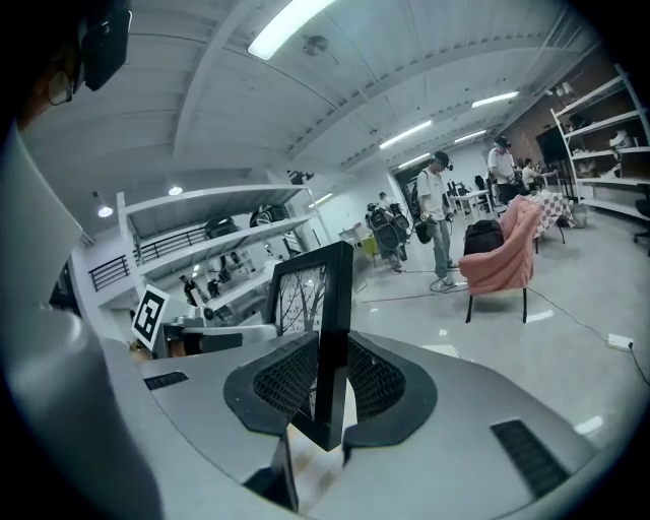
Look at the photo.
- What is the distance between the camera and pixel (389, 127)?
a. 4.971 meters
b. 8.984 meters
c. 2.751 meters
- c
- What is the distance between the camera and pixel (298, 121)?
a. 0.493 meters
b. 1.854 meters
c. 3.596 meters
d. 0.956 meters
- b
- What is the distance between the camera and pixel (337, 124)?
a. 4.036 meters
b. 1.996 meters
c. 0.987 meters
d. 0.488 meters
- b
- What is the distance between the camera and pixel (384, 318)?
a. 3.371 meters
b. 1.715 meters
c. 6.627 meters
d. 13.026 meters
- b
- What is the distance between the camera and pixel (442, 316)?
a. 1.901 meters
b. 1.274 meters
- b
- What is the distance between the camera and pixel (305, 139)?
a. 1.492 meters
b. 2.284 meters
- b
